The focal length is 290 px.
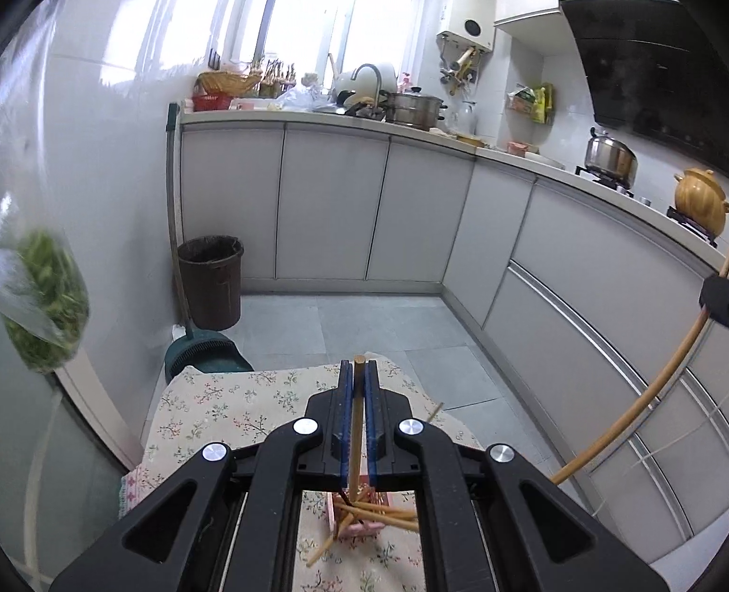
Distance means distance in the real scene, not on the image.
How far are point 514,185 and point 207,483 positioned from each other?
1.151m

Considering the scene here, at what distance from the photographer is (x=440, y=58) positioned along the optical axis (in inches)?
49.80

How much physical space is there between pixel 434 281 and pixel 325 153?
816mm

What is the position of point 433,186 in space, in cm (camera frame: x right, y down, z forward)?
(29.8, -47.2, 116.9)

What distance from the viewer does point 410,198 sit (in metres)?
1.178

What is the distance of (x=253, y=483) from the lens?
0.176ft

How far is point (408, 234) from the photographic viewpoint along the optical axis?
1269mm

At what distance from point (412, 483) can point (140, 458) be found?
59.3 cm

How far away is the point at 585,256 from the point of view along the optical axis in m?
0.656

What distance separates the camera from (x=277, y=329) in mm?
1088

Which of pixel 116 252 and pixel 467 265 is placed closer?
pixel 116 252

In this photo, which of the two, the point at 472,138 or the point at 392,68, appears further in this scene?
the point at 472,138

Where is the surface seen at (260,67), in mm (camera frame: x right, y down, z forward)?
(-568, -1260, 1163)

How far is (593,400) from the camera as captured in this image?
1.966 feet

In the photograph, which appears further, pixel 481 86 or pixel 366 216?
pixel 481 86

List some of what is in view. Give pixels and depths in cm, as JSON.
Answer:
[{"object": "wall rack", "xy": [531, 103], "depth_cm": 112.9}]

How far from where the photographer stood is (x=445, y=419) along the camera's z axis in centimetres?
53.4

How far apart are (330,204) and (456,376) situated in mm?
821
